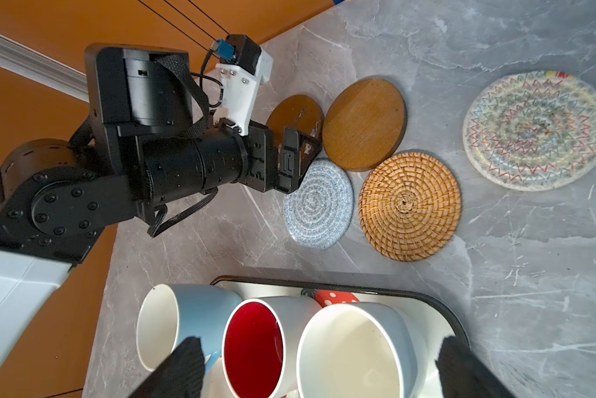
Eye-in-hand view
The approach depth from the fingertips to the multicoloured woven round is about 18.5 cm.
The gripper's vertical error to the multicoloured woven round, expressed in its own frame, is 1.1 cm up.
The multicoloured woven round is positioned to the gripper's right.
